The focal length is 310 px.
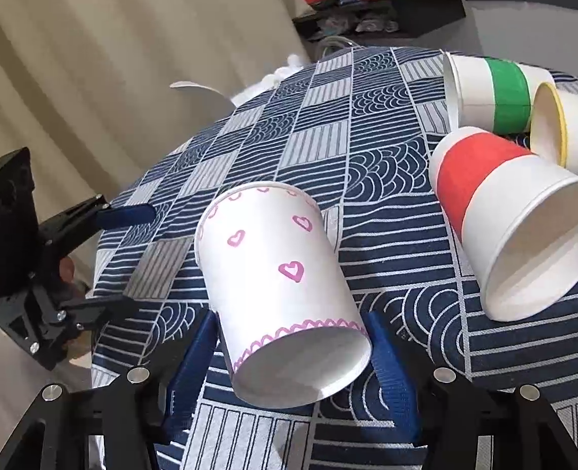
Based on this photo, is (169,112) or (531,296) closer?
(531,296)

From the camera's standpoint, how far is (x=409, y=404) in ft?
0.228

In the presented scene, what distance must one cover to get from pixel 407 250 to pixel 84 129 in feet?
3.886

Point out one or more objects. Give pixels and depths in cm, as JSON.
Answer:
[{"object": "blue patterned tablecloth", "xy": [389, 163], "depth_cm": 24.0}]

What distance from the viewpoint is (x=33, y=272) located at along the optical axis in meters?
0.172

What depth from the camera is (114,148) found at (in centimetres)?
101.8

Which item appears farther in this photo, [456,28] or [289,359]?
[456,28]

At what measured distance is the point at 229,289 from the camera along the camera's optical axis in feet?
0.371

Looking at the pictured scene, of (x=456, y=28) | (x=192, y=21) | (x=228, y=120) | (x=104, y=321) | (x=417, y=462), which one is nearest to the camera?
(x=417, y=462)

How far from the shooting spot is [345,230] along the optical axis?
0.697ft

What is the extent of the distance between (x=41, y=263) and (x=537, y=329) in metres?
0.317

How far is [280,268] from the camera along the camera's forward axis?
10.9cm

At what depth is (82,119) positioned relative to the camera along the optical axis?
0.902 metres

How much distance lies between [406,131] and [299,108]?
19.2 centimetres

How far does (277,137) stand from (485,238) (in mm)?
309

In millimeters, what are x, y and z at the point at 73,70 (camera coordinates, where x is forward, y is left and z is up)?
(789, 759, 582)

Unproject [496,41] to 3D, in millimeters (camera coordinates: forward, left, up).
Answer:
(694, -670, 623)

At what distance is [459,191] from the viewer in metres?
0.126
